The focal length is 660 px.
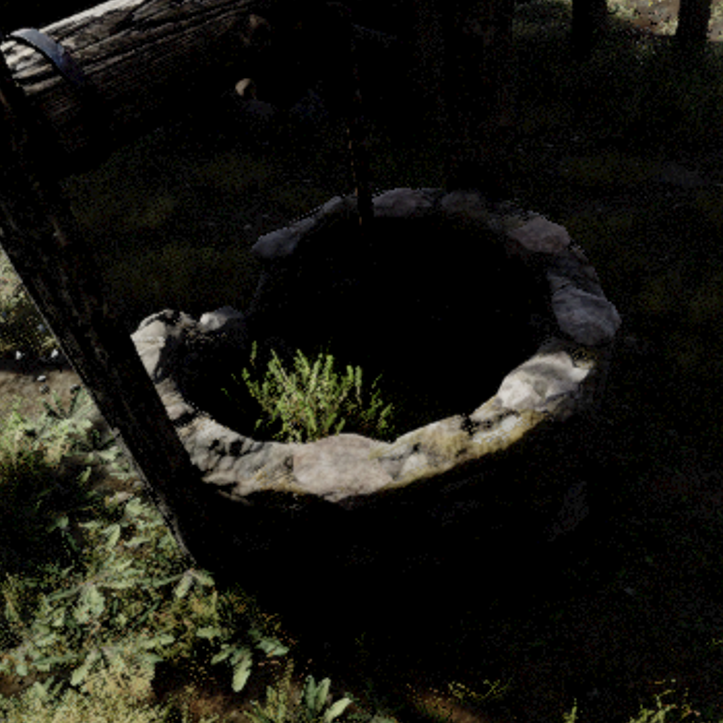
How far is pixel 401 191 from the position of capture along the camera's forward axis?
334 cm

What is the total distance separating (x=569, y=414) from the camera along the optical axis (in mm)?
2143

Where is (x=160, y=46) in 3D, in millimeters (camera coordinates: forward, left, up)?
(1612, 446, 677)

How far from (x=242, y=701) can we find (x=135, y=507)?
103 cm

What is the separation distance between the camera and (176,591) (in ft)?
7.49

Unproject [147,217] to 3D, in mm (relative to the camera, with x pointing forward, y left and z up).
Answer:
(6102, 1870, 1192)

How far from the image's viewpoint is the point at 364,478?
198 cm

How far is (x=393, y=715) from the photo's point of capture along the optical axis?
193 centimetres

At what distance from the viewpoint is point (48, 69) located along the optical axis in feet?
4.78

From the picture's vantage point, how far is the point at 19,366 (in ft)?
13.1

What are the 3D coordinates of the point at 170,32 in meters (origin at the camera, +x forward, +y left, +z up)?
(1.64, 0.43, 0.72)

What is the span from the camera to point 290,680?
2.05 metres

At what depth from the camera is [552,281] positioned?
8.74 ft
